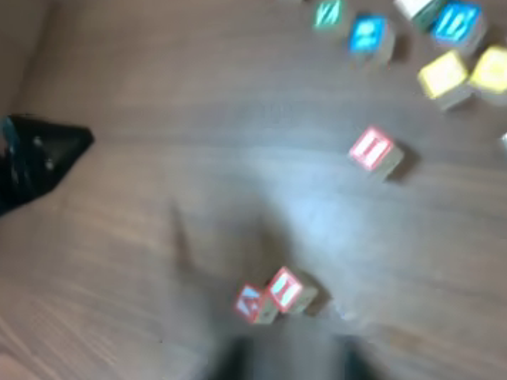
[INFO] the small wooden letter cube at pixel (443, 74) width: 0.03 meters
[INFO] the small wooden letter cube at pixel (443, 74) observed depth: 0.38 meters
